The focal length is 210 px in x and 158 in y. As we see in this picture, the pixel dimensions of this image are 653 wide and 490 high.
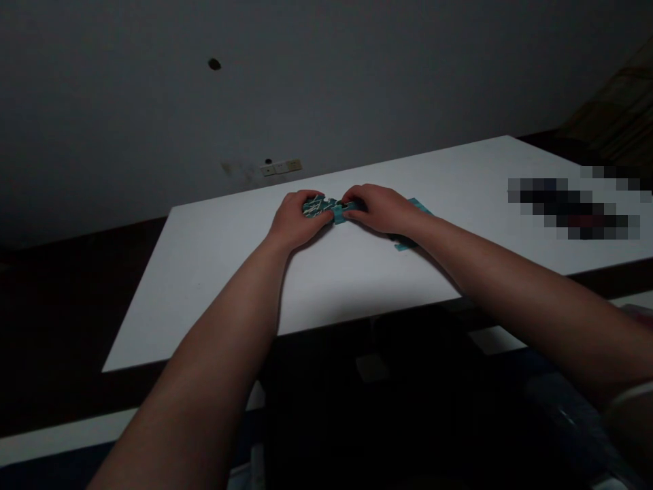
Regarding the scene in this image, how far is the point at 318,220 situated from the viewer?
34.4 centimetres

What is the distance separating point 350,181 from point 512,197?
32.0cm

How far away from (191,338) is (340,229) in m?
0.296

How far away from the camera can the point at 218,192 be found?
1.357m

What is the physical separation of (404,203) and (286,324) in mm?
291

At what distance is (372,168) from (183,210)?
48.0cm

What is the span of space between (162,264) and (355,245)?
379mm

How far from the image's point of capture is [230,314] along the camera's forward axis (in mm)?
255

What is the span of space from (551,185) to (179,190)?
1.675m

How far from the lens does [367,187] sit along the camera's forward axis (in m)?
0.346

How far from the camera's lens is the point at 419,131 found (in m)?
1.270

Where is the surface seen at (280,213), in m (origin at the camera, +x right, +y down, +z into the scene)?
(-0.075, -0.070, 0.347)

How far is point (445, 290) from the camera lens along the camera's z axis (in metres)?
0.290

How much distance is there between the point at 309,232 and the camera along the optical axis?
1.114ft

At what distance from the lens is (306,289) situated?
324 mm

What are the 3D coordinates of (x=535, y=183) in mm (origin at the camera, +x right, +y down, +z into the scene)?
(367, -143, 361)

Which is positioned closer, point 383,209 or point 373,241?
point 383,209

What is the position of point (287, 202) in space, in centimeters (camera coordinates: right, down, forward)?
(-6.4, -9.5, 35.1)

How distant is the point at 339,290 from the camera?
314 millimetres

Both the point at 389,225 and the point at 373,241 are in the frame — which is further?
the point at 373,241
